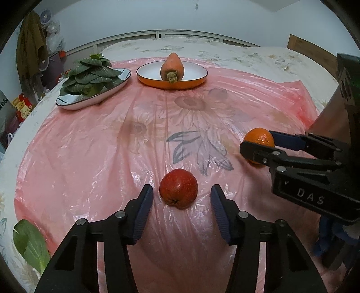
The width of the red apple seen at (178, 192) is 3.3 centimetres.
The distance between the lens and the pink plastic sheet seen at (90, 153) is 13.4 centimetres.
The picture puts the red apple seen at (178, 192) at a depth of 10.5 centimetres.
